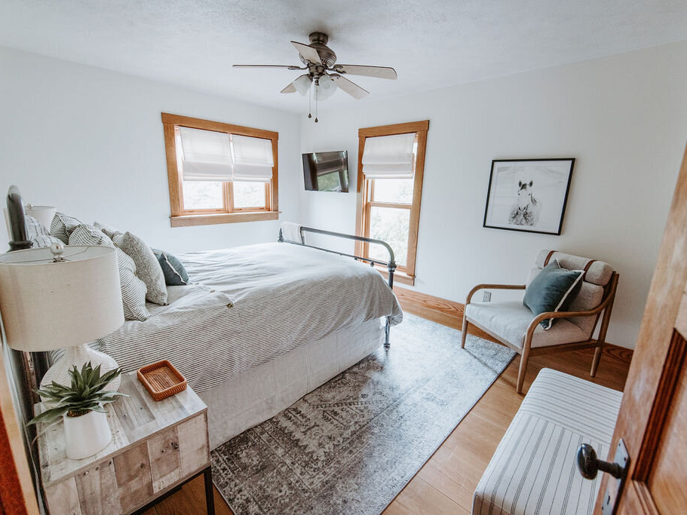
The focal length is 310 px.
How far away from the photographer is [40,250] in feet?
3.09

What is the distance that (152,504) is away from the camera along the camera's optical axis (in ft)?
4.59

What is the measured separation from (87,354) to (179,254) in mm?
1824

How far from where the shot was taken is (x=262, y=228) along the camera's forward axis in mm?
4730

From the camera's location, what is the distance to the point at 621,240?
8.40 ft

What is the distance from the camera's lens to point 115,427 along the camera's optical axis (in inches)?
40.5

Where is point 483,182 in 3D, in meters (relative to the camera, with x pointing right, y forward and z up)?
(1.46, 3.22, 0.78)

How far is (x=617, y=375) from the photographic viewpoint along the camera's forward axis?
2506mm

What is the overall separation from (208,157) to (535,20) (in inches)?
137

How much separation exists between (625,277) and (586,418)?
183 cm

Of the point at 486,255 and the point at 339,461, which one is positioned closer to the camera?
the point at 339,461

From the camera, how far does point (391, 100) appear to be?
3.82 meters

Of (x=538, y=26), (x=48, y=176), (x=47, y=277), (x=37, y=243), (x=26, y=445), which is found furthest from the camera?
(x=48, y=176)

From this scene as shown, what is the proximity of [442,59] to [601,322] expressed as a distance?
259cm

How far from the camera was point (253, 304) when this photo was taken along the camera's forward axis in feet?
5.91

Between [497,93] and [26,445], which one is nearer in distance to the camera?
[26,445]

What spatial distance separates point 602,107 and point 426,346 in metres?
2.48

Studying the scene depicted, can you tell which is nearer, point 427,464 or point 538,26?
point 427,464

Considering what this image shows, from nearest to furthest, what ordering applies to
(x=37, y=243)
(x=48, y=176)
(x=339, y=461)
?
(x=37, y=243) → (x=339, y=461) → (x=48, y=176)

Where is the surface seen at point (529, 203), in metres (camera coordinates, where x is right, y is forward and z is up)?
(1.77, 2.95, 0.51)

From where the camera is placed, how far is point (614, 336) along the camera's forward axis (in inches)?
106

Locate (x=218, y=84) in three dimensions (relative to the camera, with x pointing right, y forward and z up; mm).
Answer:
(-1391, 3432, 1927)

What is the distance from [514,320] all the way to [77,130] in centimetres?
426
